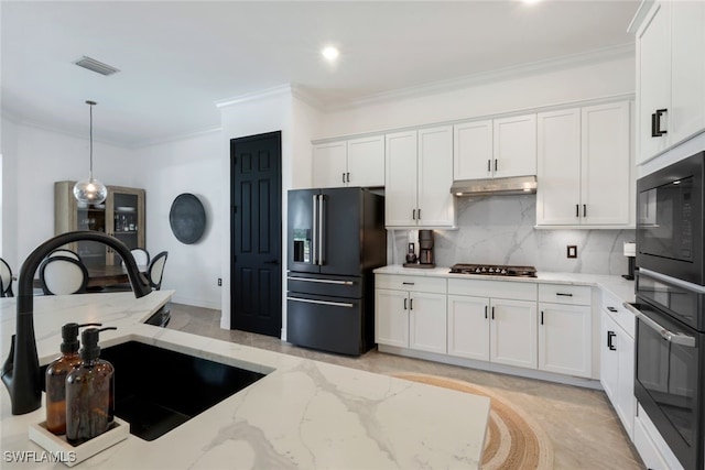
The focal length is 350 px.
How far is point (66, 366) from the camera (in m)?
0.63
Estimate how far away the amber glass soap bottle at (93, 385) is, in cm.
61.5
